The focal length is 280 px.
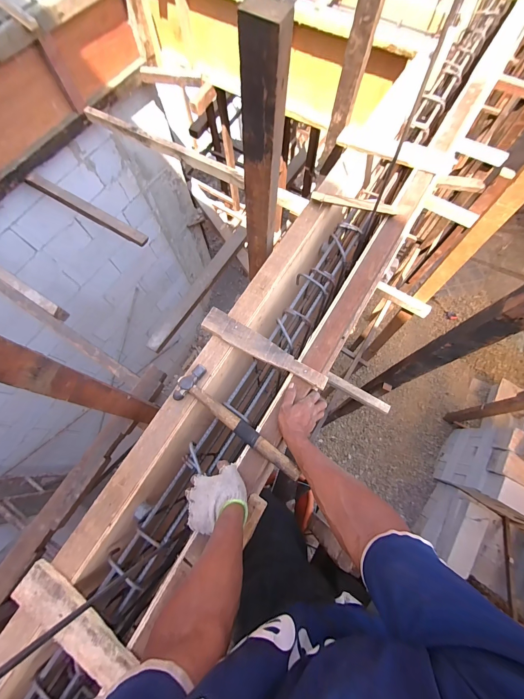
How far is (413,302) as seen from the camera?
1377 mm

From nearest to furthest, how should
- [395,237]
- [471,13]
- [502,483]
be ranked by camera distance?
1. [395,237]
2. [471,13]
3. [502,483]

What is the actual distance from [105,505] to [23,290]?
3.406 feet

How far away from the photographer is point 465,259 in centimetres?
108.5

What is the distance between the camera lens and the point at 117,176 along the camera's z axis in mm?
1892

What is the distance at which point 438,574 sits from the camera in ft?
0.851

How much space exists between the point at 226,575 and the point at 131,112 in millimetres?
2384

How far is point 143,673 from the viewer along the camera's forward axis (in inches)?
9.72

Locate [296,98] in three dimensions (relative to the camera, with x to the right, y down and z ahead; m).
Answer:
(0.186, -1.300, 1.495)

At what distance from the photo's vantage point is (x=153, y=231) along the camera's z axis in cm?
240.9

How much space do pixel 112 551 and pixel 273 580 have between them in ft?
1.199

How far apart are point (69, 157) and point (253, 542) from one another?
203.9 centimetres

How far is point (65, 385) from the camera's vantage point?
49.8cm

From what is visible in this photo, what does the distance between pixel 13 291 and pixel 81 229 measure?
91.5cm

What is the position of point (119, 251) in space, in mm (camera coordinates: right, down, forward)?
(-1088, -744, 2215)

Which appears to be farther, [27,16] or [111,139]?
[111,139]

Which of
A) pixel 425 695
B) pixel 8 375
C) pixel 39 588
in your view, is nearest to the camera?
pixel 425 695

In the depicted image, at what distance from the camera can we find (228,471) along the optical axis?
57.3cm

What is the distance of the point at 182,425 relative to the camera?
0.659 metres

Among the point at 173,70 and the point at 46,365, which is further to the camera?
the point at 173,70

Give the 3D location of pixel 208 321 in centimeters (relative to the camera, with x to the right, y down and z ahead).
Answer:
(-13.3, -6.8, 71.8)

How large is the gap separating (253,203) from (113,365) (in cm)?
77.6

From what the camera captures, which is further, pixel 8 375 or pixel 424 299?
pixel 424 299
